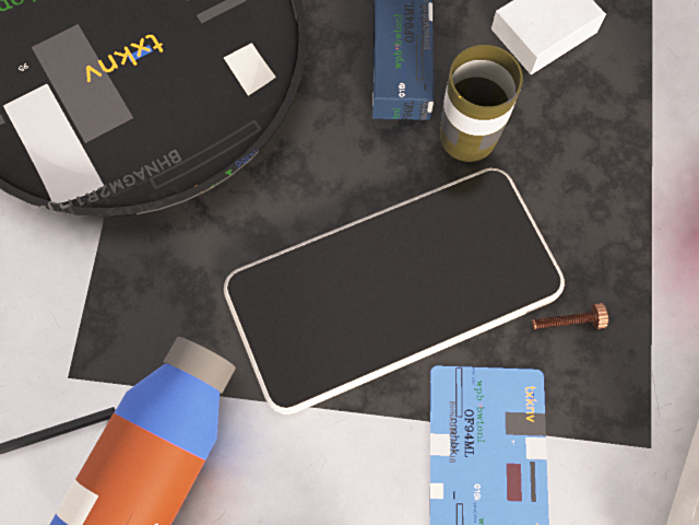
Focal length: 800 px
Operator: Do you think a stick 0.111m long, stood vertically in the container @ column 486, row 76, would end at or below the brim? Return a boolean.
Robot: False
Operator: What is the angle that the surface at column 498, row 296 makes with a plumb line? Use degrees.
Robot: 90
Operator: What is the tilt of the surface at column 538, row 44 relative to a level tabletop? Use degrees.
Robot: 0
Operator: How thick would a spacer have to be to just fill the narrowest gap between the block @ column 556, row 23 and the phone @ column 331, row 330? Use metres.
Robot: 0.062
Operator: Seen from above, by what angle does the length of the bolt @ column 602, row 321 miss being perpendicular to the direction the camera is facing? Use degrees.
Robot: 7
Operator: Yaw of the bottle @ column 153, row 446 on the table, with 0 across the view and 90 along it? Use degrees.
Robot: 64
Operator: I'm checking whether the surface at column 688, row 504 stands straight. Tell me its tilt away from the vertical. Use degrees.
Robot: 0
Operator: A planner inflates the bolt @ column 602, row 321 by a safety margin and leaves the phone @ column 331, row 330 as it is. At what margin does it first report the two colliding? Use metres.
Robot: 0.005
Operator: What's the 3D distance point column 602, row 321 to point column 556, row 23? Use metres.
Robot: 0.160
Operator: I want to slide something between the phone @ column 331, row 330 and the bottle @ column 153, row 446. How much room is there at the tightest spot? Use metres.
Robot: 0.011
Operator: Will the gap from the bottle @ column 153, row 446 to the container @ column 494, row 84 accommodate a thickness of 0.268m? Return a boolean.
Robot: False
